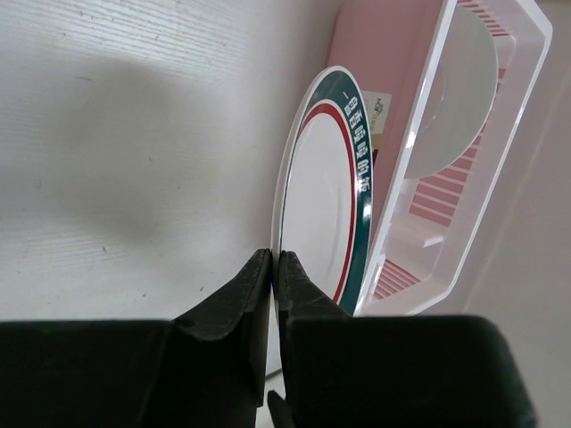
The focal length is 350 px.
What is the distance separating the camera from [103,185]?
29.8cm

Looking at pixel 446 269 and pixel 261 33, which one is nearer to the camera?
pixel 261 33

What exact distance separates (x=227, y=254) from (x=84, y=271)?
15.8cm

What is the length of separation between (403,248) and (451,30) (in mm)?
382

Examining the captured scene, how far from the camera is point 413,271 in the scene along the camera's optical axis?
2.030 feet

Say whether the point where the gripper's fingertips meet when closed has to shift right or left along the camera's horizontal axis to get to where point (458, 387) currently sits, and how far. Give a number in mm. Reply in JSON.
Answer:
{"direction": "right", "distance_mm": 21}

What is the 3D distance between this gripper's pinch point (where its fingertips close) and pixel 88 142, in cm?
21.6

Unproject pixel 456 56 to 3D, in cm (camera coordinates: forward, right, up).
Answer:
(32.5, 15.8, 15.3)

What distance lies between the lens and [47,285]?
29.9 cm

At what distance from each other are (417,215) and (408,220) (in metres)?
0.020

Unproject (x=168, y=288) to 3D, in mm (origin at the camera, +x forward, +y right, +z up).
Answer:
(386, -133, -77)

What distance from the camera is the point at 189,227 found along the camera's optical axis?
37.5 centimetres

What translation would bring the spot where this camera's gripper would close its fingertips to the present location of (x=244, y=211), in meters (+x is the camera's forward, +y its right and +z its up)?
(0.270, -0.046, 0.025)

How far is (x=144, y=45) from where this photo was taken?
0.917ft

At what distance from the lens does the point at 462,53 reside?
322mm

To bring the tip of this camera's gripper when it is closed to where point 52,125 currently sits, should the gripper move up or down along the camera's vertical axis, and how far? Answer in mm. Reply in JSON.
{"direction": "up", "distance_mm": 86}

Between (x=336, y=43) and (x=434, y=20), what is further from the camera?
(x=336, y=43)

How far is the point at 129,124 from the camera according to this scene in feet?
0.965

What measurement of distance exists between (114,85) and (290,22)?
0.634 feet

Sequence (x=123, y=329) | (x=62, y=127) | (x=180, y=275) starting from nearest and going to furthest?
1. (x=123, y=329)
2. (x=62, y=127)
3. (x=180, y=275)

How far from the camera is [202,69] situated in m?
0.320

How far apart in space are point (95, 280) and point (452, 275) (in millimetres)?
533

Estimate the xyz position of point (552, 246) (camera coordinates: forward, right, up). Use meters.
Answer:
(0.667, 0.512, -0.053)

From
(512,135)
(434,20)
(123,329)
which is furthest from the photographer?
(512,135)

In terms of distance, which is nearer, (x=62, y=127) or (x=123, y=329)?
(x=123, y=329)

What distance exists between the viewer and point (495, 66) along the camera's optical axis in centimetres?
30.6

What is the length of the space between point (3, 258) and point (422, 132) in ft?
1.273
